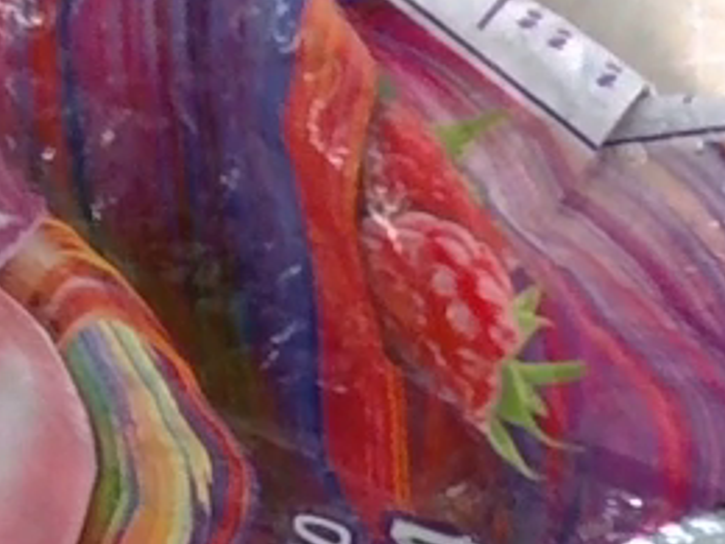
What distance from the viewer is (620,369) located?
0.064 meters

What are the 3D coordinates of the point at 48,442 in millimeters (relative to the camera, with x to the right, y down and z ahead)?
(-25, 14, 88)

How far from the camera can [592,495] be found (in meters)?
0.065

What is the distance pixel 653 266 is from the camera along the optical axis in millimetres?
69

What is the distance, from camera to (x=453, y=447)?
0.070 meters

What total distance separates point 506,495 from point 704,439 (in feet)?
0.043

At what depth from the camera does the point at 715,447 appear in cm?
6.3

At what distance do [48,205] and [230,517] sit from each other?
1.12 inches

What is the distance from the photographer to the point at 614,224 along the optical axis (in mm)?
71

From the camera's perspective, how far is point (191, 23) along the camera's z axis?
2.64 inches

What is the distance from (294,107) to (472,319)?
0.016 metres

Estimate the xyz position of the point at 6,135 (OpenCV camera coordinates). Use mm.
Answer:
(-23, -9, 74)

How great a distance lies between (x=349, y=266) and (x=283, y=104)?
10 millimetres

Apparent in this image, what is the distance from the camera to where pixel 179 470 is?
0.085 metres

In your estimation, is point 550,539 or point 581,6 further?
point 581,6

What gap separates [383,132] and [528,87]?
15 mm

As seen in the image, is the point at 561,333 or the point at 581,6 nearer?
the point at 561,333

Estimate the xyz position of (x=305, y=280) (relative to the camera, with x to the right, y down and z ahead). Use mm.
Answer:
(-4, 1, 69)

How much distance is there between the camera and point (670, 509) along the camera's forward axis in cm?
6.4
